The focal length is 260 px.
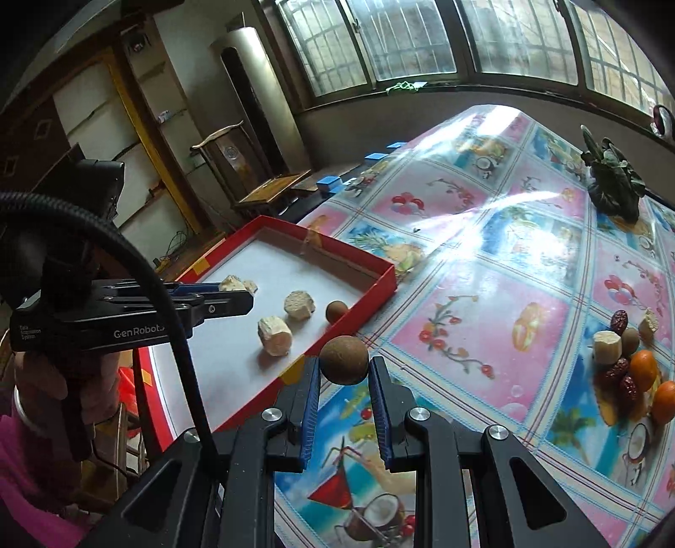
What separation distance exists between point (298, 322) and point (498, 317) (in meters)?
0.183

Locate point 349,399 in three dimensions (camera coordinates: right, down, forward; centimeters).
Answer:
(0.7, 7.6, 18.8)

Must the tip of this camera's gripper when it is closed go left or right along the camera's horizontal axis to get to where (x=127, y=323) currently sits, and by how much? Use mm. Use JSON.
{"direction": "left", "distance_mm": 105}

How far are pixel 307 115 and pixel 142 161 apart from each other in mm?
1316

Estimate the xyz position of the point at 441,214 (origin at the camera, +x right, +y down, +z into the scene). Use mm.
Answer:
(134, -113, 313)

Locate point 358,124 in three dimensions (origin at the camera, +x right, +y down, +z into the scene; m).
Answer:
(0.123, -1.150, 1.418)

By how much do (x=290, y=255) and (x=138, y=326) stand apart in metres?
0.244

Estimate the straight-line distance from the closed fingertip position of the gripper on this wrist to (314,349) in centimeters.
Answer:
6.6

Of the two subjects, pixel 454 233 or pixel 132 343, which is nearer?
pixel 132 343

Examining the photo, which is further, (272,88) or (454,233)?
(272,88)

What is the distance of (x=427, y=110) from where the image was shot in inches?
41.70

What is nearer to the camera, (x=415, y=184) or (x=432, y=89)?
(x=415, y=184)

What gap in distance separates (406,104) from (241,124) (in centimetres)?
110.0

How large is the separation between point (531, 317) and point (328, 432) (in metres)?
0.191

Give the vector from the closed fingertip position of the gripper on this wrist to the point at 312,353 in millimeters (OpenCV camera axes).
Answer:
(-21, 3, 62)

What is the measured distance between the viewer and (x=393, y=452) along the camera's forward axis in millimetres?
63

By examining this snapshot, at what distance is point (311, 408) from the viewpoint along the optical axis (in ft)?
0.280

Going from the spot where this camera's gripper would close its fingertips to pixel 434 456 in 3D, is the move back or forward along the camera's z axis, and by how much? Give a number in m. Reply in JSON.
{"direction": "back", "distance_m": 0.074}

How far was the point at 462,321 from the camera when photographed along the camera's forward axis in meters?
0.202

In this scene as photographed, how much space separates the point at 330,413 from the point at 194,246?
6.262 ft

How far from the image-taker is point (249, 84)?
1.242m

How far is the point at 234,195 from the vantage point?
1574mm

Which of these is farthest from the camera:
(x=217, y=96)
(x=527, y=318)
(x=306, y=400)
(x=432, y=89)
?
(x=217, y=96)

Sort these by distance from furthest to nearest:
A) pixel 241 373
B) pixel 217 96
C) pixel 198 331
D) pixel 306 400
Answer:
pixel 217 96 > pixel 198 331 > pixel 241 373 > pixel 306 400

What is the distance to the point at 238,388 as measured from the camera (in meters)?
0.210

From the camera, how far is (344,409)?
0.601 feet

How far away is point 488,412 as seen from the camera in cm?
14.6
